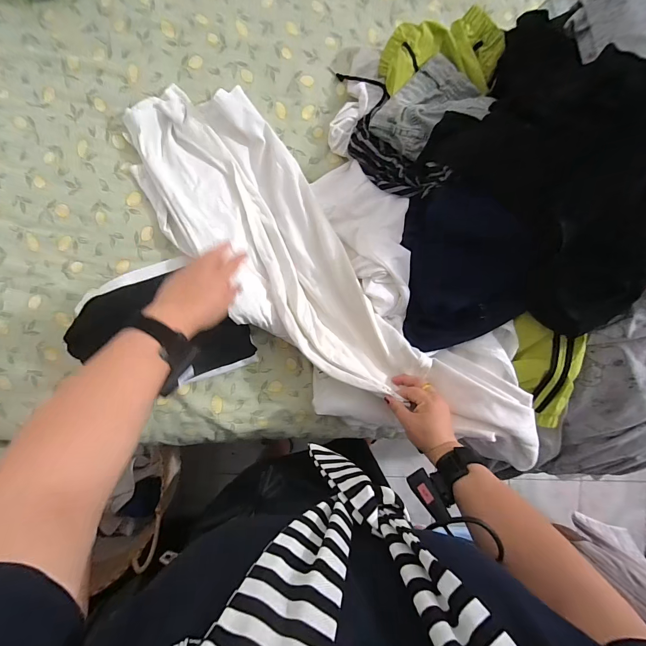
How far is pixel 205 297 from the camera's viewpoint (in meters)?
0.40

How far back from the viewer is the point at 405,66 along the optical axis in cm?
58.8

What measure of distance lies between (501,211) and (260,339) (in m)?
0.45

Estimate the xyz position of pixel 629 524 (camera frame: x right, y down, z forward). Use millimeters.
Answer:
(1146, 751, 1253)

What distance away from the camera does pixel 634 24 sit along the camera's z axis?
17.30 inches

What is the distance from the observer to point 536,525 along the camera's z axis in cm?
34.8

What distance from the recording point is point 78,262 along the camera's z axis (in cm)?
59.8

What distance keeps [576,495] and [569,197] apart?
1.33m

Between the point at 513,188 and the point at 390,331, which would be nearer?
the point at 513,188

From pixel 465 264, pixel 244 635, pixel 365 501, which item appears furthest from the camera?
pixel 465 264

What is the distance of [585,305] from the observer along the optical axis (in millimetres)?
460

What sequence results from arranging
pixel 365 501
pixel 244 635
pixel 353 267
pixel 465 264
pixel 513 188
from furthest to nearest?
pixel 353 267, pixel 465 264, pixel 513 188, pixel 365 501, pixel 244 635

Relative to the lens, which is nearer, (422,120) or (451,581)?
(451,581)

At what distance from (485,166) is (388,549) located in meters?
0.49

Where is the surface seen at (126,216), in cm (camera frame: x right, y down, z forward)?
(-35.3, -19.2, 60.2)

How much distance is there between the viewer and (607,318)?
1.548 ft

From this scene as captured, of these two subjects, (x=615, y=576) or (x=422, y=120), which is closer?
(x=422, y=120)

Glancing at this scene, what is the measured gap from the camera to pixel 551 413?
51.6 cm

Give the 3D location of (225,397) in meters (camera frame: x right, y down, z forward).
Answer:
(-0.179, 0.138, 0.618)

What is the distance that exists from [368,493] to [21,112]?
821 millimetres

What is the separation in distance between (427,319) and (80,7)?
32.04 inches

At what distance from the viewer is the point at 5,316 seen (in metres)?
0.57

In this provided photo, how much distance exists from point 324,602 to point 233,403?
0.47 m
